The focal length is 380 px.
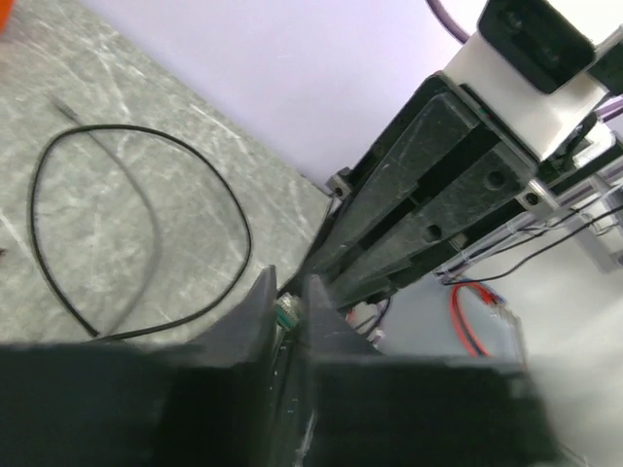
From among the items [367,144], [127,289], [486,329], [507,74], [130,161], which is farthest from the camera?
[486,329]

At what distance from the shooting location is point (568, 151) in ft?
0.850

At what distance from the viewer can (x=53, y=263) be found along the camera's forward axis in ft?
1.258

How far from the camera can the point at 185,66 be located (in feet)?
2.322

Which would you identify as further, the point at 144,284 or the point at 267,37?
the point at 267,37

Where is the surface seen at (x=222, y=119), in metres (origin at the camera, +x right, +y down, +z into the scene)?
(-0.161, -0.214, 0.697)

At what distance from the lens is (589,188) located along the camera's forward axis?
25.12 inches

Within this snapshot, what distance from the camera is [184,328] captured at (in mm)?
91

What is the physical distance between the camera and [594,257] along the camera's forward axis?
70.4cm

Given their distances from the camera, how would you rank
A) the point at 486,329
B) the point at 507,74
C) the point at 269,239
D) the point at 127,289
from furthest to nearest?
1. the point at 486,329
2. the point at 269,239
3. the point at 127,289
4. the point at 507,74

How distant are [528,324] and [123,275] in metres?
0.992

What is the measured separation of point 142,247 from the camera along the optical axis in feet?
1.490

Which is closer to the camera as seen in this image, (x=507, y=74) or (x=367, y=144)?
(x=507, y=74)

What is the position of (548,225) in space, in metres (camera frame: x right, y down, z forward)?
(0.445, -0.020, 0.705)

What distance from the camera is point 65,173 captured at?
1.470 ft

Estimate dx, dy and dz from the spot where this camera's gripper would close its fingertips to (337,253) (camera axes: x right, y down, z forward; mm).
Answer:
(18, -10, 19)

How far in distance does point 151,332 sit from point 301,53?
2.156ft

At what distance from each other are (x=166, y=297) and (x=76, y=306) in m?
0.092

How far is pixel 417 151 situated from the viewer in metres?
0.163

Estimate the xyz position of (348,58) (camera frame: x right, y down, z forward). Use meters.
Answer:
(0.064, -0.299, 0.640)

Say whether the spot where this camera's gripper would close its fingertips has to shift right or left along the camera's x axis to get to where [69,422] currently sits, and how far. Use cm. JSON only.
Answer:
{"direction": "left", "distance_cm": 2.5}

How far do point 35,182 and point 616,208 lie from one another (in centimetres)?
72.1

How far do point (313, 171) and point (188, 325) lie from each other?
2.339ft

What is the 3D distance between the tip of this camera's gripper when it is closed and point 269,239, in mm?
444

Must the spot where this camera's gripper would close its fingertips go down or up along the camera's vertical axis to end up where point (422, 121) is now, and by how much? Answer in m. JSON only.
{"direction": "up", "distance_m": 0.066}

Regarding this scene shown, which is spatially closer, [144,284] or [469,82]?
[469,82]

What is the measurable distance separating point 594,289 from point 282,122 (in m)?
0.820
